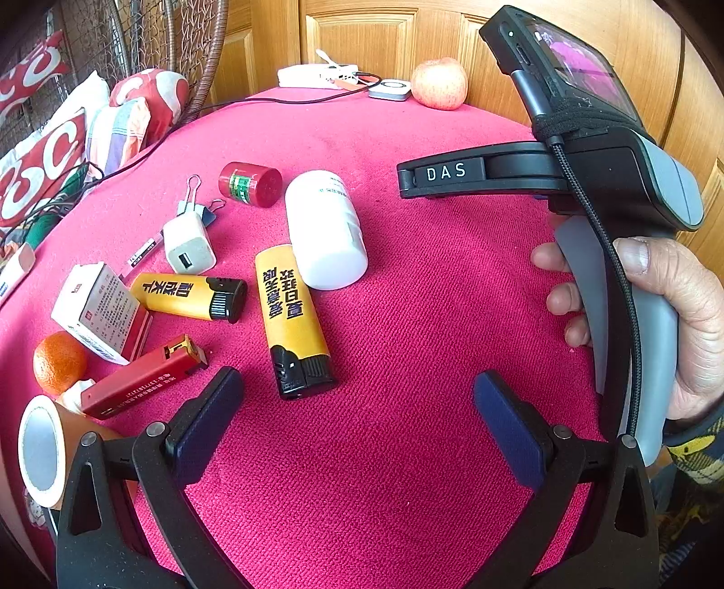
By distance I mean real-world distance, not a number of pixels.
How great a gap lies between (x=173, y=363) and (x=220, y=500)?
0.062 m

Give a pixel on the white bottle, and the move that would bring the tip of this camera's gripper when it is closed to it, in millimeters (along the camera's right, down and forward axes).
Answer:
(326, 230), offset (-14, -64, -10)

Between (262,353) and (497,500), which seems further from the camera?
(262,353)

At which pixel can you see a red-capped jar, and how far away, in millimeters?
(250, 184), 162 millimeters

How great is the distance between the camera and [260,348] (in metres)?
0.121

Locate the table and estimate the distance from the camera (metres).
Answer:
(431, 317), 0.132 metres

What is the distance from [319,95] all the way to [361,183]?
0.992 feet

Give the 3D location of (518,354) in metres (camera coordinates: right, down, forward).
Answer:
(0.079, 0.028, 0.119)

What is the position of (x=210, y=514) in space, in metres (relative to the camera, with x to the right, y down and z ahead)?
(-0.060, 0.089, 0.075)

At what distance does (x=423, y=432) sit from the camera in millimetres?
100

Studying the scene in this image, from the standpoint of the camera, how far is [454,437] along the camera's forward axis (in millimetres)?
99

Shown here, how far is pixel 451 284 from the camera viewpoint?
0.143 metres

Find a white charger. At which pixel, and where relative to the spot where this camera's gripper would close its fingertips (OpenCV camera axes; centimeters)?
[188,245], offset (-9.3, -6.2, 0.0)

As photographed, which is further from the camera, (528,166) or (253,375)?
(253,375)

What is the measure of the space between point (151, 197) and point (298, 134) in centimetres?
16.9

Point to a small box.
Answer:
[100,311]

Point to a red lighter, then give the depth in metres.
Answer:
[140,380], 0.093 metres

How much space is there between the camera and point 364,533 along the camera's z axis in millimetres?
76

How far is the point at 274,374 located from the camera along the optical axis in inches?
4.51

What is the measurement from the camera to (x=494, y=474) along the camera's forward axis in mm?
87

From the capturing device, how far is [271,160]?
227mm

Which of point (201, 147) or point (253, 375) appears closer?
point (253, 375)

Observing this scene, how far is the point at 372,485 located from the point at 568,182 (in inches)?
5.21
